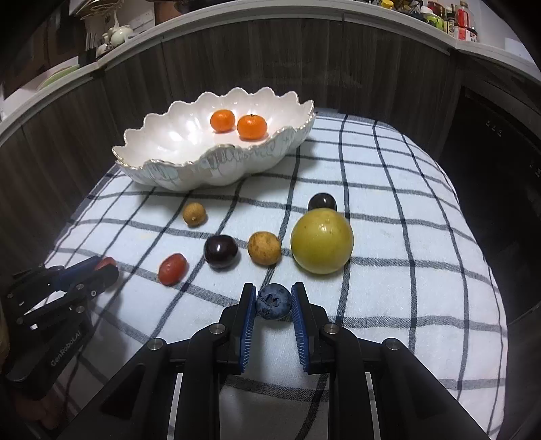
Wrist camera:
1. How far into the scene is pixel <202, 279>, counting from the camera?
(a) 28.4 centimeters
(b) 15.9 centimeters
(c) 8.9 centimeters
b
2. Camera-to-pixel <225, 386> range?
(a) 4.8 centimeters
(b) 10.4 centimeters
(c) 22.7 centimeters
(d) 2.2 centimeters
b
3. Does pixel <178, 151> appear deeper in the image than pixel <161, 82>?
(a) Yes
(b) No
b
